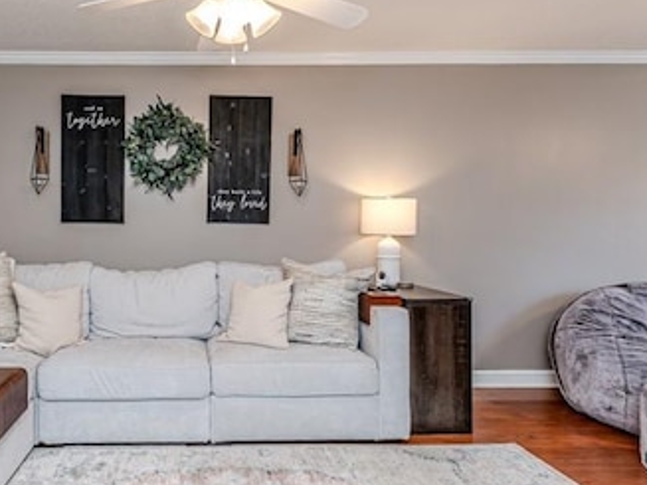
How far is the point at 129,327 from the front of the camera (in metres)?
3.77

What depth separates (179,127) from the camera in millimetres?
4345

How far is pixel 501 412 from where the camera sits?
170 inches

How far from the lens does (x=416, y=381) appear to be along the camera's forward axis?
147 inches

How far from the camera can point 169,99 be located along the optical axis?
172 inches

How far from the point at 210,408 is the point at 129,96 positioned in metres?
2.37

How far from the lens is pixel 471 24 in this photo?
4.08 m

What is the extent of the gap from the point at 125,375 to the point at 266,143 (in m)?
2.07

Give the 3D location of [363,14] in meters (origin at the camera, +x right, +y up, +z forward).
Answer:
(0.15, 0.94, 2.62)

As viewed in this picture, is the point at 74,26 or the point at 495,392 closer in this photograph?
the point at 74,26

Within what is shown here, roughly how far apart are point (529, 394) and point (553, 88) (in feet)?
7.29

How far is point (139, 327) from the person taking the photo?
12.4 feet

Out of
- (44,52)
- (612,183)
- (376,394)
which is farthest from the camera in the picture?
(612,183)

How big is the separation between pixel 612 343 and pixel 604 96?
1900 millimetres

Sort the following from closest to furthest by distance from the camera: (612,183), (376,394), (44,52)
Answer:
1. (376,394)
2. (44,52)
3. (612,183)

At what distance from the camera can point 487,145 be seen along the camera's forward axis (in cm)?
485

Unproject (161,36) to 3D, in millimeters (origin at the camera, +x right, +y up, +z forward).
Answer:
(-1066, 1350, 3905)

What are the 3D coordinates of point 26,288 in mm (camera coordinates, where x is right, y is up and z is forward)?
(-1795, -278, 3478)

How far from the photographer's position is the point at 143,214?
436 centimetres

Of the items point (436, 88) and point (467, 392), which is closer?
point (467, 392)

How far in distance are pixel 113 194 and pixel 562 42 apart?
10.7ft

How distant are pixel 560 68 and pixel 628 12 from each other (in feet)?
2.94

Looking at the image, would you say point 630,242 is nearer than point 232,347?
No
